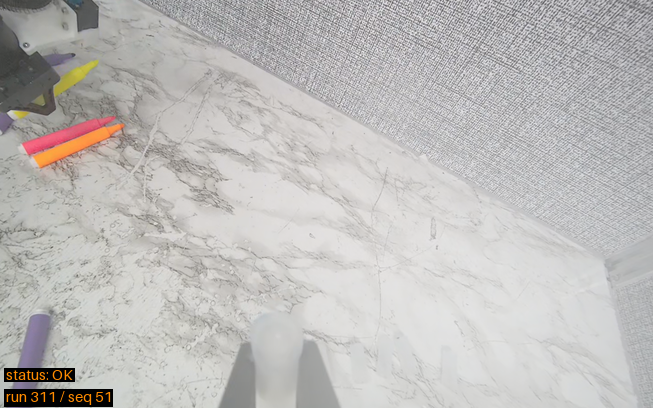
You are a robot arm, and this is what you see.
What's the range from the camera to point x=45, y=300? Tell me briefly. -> The picture puts point x=45, y=300 at a depth of 26.7 centimeters.
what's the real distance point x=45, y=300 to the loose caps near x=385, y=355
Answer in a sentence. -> The real-world distance between point x=45, y=300 and the loose caps near x=385, y=355 is approximately 36.5 centimeters.
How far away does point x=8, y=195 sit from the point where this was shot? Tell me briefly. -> Point x=8, y=195 lies at roughly 30.4 centimeters from the camera.
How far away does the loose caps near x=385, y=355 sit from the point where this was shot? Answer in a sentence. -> In camera coordinates, the loose caps near x=385, y=355 have a depth of 36.7 centimeters.
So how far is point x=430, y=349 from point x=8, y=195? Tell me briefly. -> Between point x=430, y=349 and point x=8, y=195, the distance is 53.0 centimeters.
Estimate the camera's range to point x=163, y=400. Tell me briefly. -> The camera sees point x=163, y=400 at a depth of 26.4 centimeters.
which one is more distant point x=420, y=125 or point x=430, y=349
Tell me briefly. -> For point x=420, y=125 versus point x=430, y=349, the deeper object is point x=420, y=125.
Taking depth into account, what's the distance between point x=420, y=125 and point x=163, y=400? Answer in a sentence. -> The vector from point x=420, y=125 to point x=163, y=400 has a length of 57.0 centimeters.
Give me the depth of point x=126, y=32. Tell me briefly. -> Point x=126, y=32 appears at a camera distance of 53.7 centimeters.
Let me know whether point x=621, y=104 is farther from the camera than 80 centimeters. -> No.
